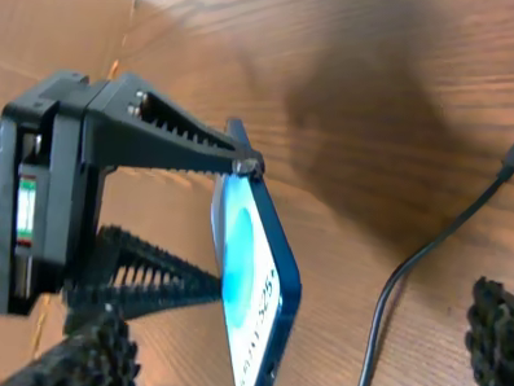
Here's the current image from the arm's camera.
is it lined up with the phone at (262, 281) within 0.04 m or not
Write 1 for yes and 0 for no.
1

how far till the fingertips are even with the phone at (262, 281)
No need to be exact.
0.04 m from the fingertips.

